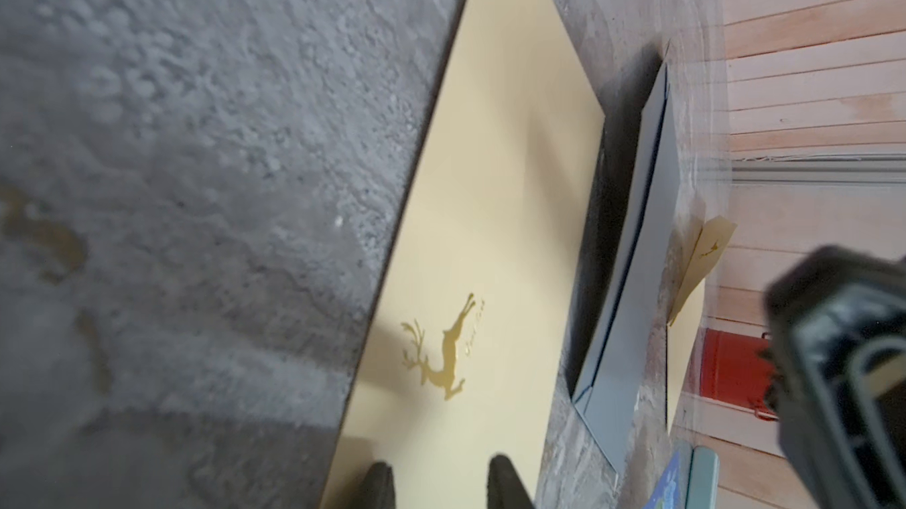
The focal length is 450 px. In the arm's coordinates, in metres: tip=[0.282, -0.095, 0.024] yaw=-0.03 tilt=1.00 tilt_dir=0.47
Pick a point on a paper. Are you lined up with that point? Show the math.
Paper: pixel (454, 388)
Where the gripper would land if lowered vertically: (405, 461)
Error right in the image: about 0.019 m
Error up in the image: about 0.010 m
Image right, in the arm's axes = (cos(yaw), sin(yaw)) = (cos(-0.03), sin(-0.03)) = (1.000, -0.030)
Image up, in the arm's axes = (-sin(yaw), cos(yaw)) = (0.030, 1.000)
Move = error right * image right + error up * image up = 0.019 * (1.000, -0.030) + 0.010 * (0.030, 1.000) = (0.019, 0.009) m
Goal = tip + move = (0.282, -0.095) + (0.019, 0.009) = (0.301, -0.086) m
Distance to move = sqrt(0.019^2 + 0.009^2) = 0.021 m
Lined up (within 0.02 m)? 0.021 >= 0.02, so no
